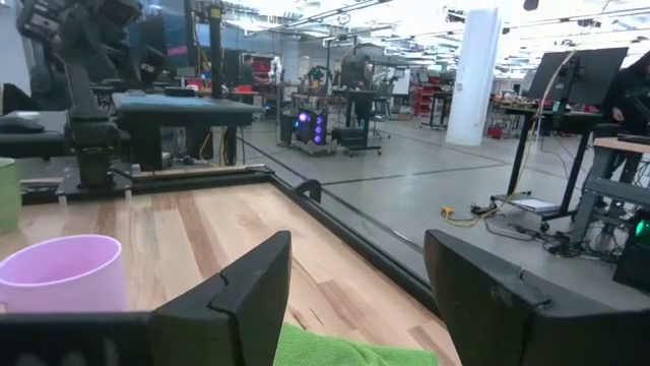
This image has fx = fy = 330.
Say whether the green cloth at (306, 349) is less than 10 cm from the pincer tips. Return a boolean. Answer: false
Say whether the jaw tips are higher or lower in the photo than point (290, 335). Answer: higher
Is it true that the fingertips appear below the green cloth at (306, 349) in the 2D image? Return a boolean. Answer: false
